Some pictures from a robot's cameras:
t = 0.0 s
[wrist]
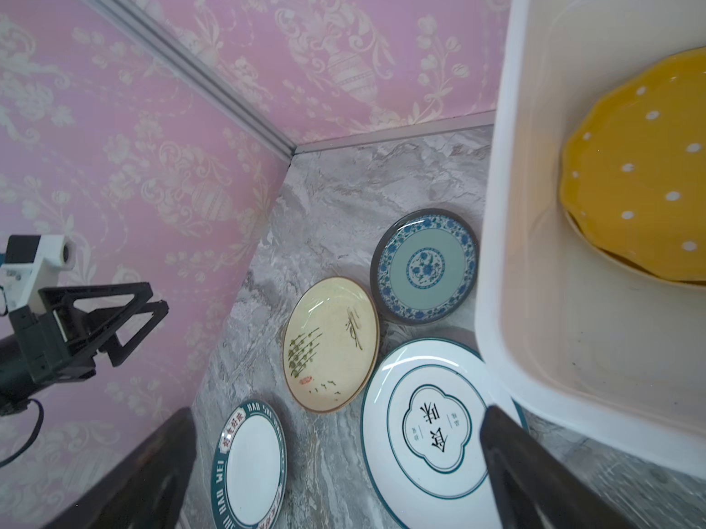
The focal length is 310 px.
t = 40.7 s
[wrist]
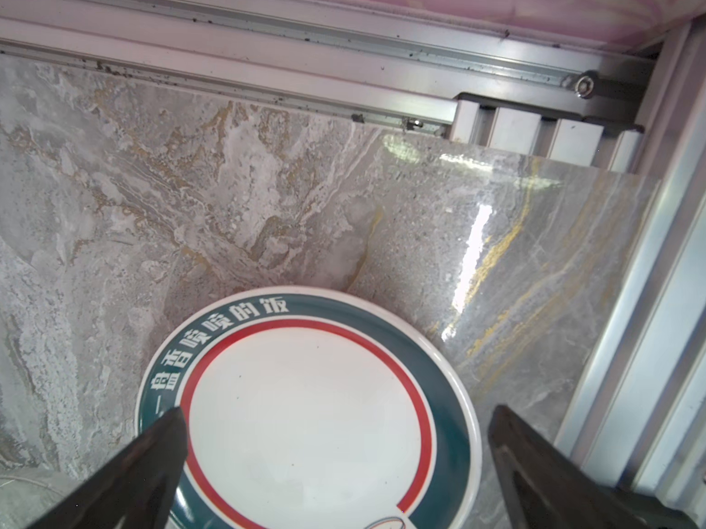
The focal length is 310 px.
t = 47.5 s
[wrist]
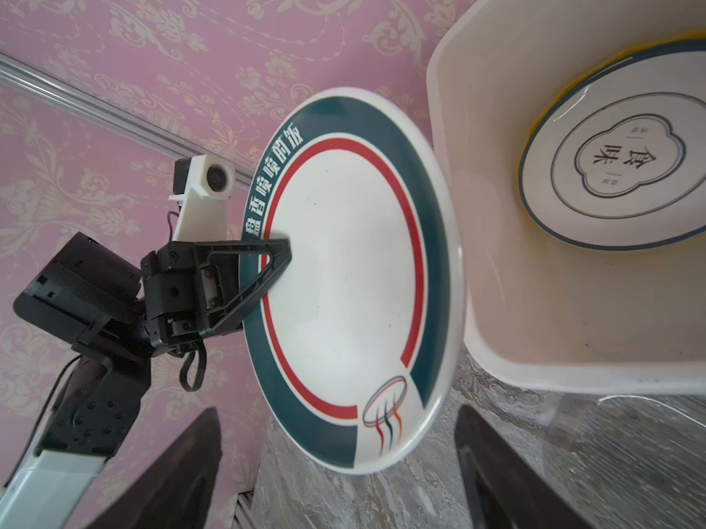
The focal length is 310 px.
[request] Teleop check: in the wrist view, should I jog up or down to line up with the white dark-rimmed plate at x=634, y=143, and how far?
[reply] Up 0.041 meters.
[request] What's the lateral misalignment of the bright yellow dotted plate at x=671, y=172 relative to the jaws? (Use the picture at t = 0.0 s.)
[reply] Right 0.281 meters.
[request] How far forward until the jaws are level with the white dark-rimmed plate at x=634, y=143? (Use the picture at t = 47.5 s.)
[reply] 0.232 meters.
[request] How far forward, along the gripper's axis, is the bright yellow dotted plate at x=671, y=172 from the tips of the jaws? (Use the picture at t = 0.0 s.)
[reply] 0.189 meters.
